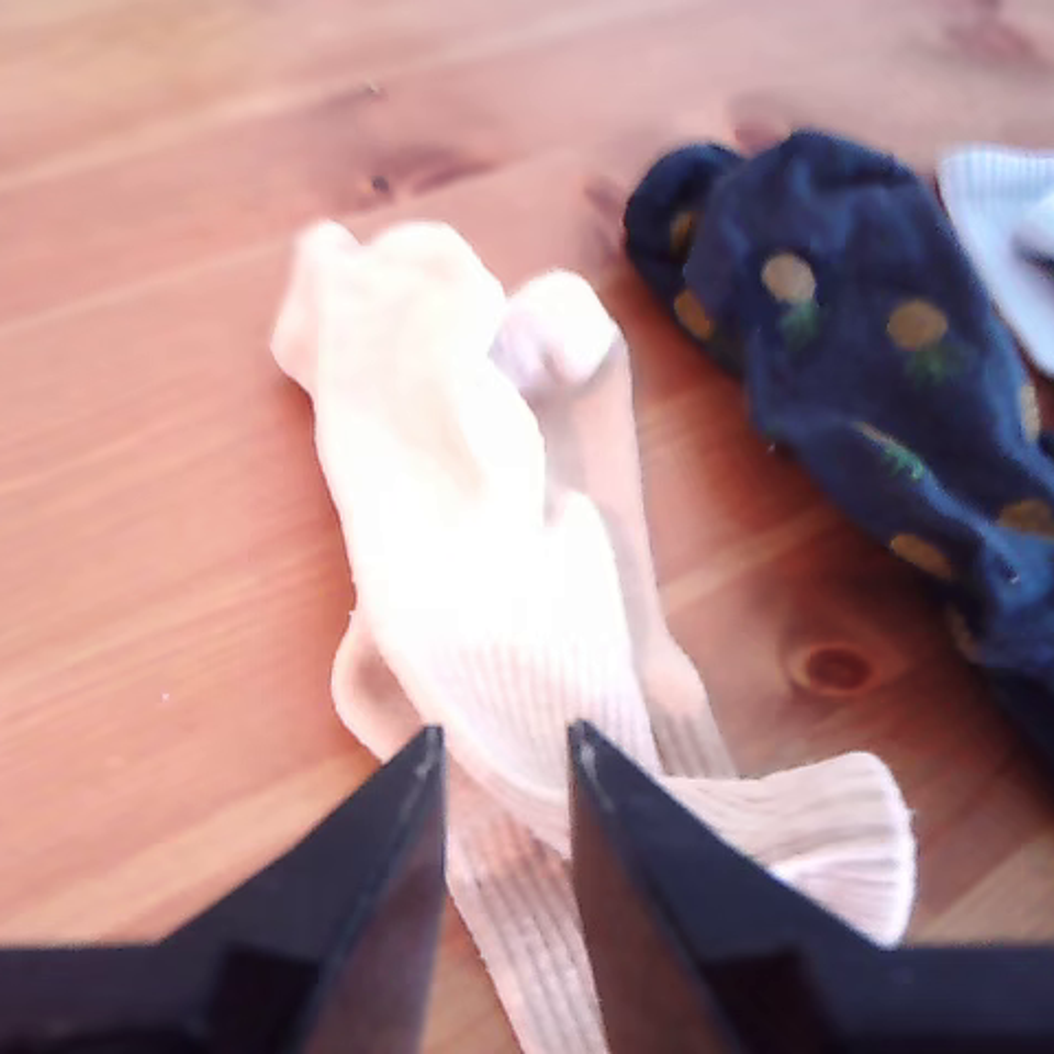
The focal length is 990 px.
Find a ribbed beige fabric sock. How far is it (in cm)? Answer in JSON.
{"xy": [486, 631], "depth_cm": 19.0}
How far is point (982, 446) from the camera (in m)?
0.232
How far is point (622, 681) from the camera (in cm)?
20.3
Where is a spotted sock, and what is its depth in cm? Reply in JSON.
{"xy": [877, 361], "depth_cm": 24.9}
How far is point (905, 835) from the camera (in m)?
0.171
